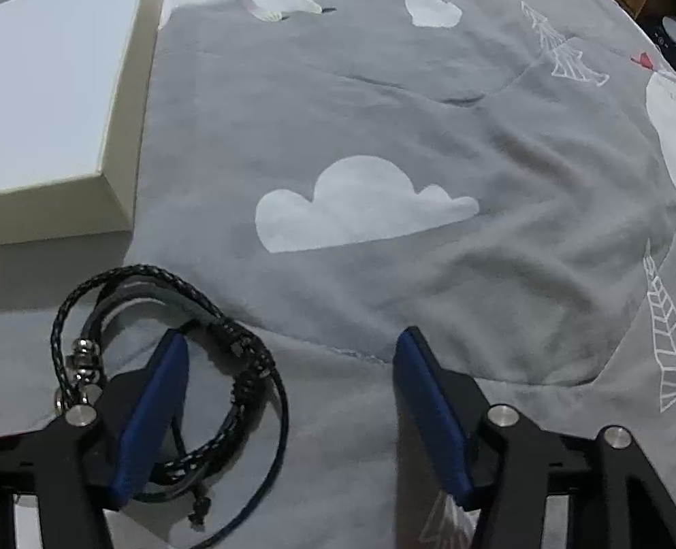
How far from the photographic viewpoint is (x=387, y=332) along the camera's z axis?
0.133 m

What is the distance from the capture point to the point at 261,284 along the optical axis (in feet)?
0.440

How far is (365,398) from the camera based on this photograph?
124mm

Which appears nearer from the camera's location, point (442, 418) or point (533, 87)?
point (442, 418)

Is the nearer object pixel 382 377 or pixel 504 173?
pixel 382 377

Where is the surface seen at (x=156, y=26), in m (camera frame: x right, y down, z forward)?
(-0.091, -0.126, 0.172)

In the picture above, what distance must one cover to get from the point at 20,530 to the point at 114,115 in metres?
0.146

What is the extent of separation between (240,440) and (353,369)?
40 mm

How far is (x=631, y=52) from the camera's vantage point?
225mm

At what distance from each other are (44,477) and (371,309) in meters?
0.105

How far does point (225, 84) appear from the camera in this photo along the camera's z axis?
6.50 inches

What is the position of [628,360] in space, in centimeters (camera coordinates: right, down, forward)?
(11.8, 3.8, 13.8)

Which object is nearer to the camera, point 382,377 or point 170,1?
point 382,377

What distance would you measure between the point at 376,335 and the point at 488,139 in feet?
0.330

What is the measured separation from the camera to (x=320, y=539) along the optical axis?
10.6 cm

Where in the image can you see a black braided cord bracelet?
(248,390)

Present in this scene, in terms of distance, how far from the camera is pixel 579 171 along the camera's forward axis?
0.168 m

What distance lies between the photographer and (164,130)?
153 millimetres
